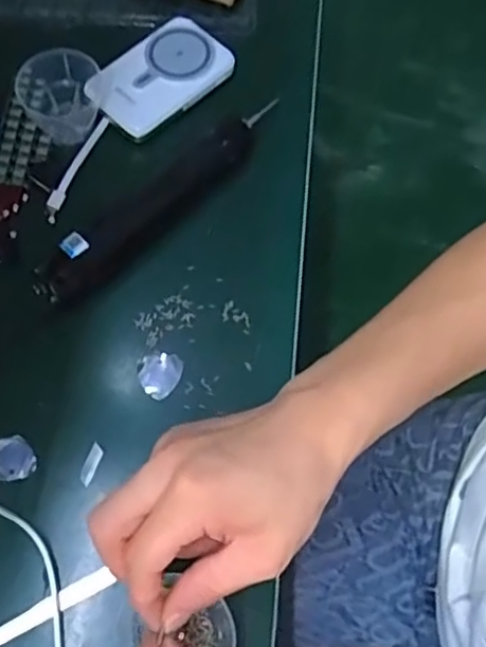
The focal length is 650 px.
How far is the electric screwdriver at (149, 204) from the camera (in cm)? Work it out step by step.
Opposite edges: (34, 284), (279, 100)
Physical size across the view ≈ 22.9 cm
Apparent size = √((279 - 34)² + (284 - 100)²) = 306 px
Depth = focal length × physical size / apparent size = 650 × 22.9 / 306 = 48.6 cm
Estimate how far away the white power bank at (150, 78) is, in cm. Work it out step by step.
Opposite edges: (107, 117), (214, 37)
Physical size across the view ≈ 10.9 cm
Apparent size = √((214 - 107)² + (117 - 37)²) = 134 px
Depth = focal length × physical size / apparent size = 650 × 10.9 / 134 = 52.9 cm
